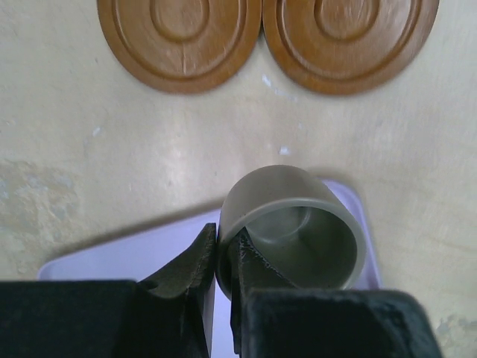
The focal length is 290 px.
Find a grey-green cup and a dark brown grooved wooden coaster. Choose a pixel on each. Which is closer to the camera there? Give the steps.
Grey-green cup: at (300, 227), depth ≈ 17.1 cm
Dark brown grooved wooden coaster: at (335, 46), depth ≈ 19.2 cm
Compare the depths: 17.1 < 19.2
Closer: grey-green cup
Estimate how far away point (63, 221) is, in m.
0.264
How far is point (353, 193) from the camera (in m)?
0.224
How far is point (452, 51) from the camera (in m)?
0.196
